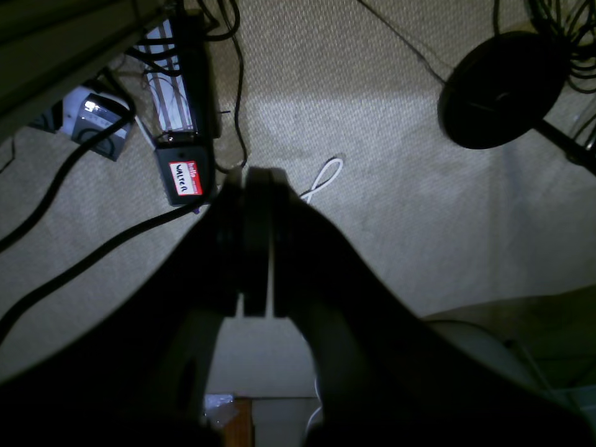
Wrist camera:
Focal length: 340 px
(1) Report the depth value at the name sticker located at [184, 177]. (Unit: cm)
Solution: I'd say 65.4 cm.
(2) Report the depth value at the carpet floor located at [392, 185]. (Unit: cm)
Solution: I'd say 83.0 cm.
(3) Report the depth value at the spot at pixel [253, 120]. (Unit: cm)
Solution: I'd say 68.5 cm.
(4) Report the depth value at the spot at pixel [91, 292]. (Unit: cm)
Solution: I'd say 96.5 cm.
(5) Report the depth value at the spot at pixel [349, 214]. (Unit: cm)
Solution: I'd say 86.8 cm.
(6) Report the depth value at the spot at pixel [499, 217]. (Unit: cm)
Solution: I'd say 93.7 cm.
